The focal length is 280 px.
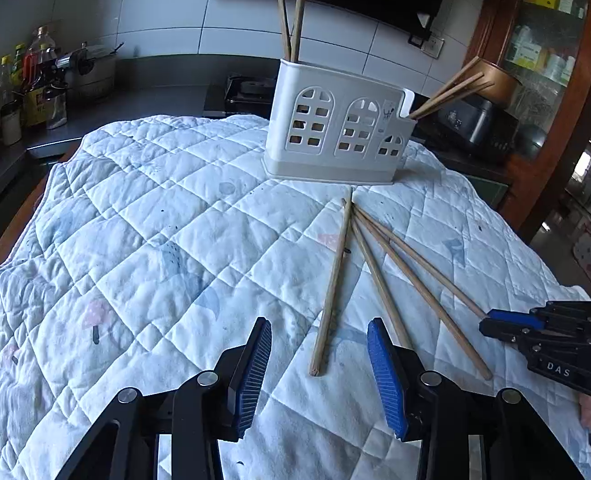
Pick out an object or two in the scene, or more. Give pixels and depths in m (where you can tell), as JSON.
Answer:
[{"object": "white quilted cloth", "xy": [144, 242], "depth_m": 0.218}, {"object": "wooden cabinet", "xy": [551, 52]}, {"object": "pot", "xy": [94, 74]}, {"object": "white utensil caddy", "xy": [339, 137], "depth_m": 0.321}]

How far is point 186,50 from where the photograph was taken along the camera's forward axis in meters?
0.780

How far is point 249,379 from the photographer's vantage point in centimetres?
8.1

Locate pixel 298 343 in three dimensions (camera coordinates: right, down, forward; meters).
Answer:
(0.001, 0.067, 0.173)

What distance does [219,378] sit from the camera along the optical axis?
0.077m

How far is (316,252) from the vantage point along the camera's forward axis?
247mm

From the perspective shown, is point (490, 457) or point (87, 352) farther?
point (87, 352)

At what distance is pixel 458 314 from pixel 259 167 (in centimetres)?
28.8

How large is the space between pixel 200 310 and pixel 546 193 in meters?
1.226

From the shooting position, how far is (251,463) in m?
0.109

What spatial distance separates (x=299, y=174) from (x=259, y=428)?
287 millimetres

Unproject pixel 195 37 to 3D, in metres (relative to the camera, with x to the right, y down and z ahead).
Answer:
(-0.371, -0.721, 0.754)

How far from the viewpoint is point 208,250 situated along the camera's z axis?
22.4 cm

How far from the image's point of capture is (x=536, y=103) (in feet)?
2.423

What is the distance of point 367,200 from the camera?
0.341 metres

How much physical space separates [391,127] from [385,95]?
49mm

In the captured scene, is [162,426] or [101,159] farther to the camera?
[101,159]

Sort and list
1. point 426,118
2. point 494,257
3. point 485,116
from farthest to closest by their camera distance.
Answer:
point 426,118, point 485,116, point 494,257
